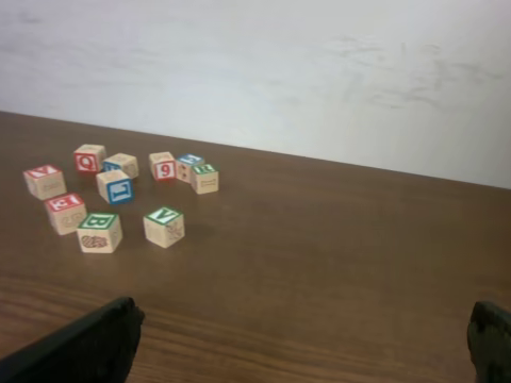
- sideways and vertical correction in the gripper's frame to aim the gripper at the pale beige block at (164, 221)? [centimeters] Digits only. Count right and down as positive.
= -14.8, 11.1
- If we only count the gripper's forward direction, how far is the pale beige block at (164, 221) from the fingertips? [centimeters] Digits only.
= 24.5
